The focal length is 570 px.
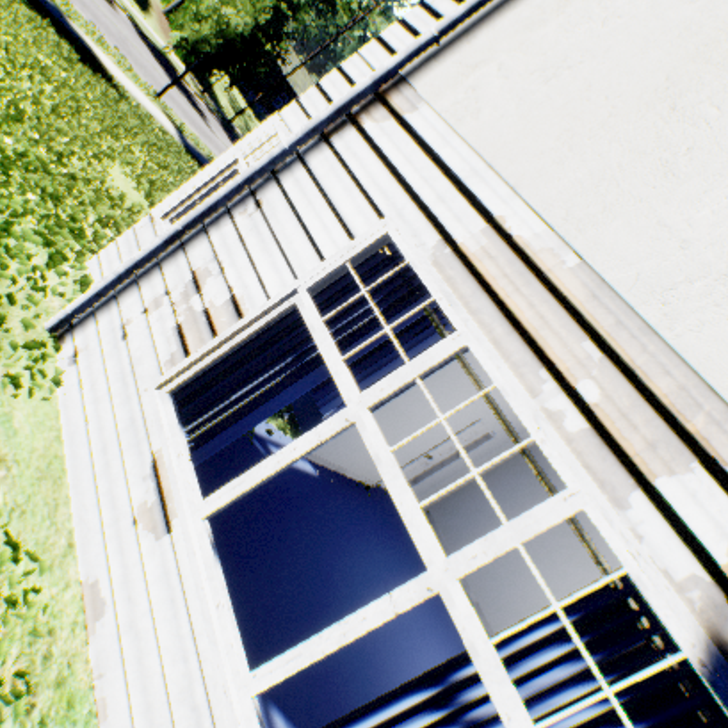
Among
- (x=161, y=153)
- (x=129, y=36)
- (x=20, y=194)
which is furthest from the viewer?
(x=129, y=36)

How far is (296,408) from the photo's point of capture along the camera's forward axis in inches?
341

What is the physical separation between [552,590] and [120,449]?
10.1 meters

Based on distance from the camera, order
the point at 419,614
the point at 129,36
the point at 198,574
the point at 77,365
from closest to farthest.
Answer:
1. the point at 198,574
2. the point at 77,365
3. the point at 419,614
4. the point at 129,36

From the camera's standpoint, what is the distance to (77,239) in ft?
18.8

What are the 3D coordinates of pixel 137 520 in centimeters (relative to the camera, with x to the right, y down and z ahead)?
(-142, 96, 357)

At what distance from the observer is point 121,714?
319 cm

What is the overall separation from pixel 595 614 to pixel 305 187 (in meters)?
2.99

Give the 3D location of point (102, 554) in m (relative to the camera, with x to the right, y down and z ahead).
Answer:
(-1.65, 1.17, 3.59)

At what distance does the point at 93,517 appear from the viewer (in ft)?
12.2

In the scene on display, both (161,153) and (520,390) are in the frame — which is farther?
(161,153)

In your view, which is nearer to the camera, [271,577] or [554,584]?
[271,577]

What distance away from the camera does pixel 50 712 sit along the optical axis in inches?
118

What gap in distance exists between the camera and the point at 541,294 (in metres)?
3.05

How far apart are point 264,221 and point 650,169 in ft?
7.93

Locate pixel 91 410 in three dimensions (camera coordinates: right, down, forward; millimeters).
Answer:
(-2001, 328, 4050)

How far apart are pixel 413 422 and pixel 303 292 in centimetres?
573

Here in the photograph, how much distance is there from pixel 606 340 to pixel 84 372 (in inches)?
140

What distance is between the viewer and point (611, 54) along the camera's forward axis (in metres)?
3.35

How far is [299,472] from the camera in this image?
7870mm

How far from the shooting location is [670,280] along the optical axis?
2.84m

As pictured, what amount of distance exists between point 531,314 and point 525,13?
222 cm
